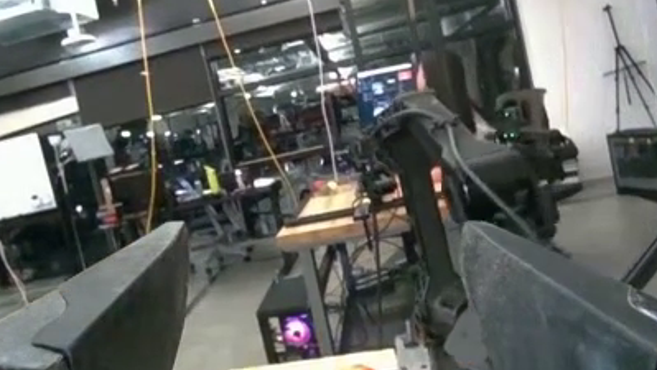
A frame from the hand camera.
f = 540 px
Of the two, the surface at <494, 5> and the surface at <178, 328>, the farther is the surface at <494, 5>.
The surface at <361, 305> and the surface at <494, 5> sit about 356 centimeters from each other.
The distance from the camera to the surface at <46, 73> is 470 centimeters.
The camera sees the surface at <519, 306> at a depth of 9 centimeters.
